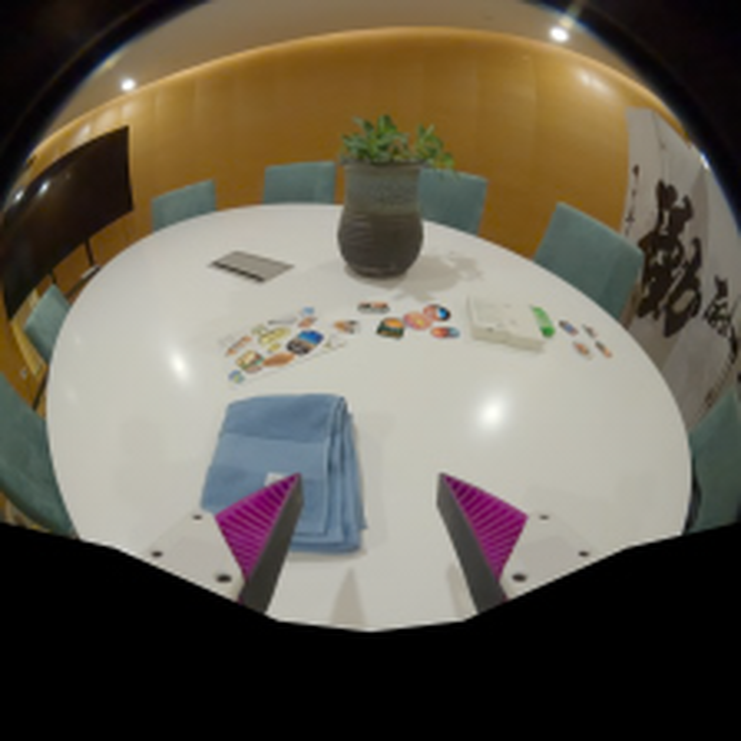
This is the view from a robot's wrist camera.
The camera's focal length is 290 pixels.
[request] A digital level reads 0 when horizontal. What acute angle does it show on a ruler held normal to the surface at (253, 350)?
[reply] 88°
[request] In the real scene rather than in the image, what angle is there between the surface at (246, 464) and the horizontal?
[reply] 9°
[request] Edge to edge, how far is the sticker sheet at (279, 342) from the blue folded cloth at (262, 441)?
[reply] 10 centimeters
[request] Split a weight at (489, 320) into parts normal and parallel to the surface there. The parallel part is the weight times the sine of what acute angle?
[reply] 2°
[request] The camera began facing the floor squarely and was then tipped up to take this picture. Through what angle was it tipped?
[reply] 45°
